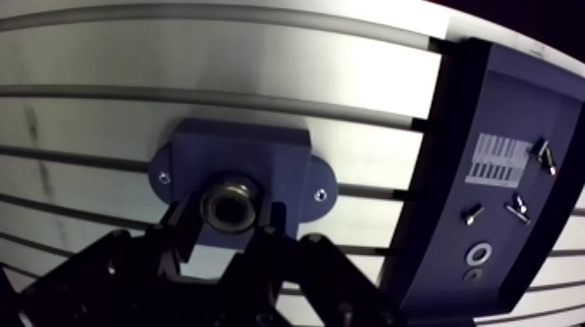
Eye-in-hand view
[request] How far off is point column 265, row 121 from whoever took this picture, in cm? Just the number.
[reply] 19.1
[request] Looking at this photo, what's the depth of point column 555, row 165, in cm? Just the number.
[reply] 18.6
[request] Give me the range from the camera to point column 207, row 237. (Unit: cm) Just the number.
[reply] 19.9
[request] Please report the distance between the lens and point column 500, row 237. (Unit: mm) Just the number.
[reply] 225
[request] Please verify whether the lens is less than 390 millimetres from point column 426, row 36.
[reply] yes
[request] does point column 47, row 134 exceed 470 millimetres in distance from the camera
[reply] no
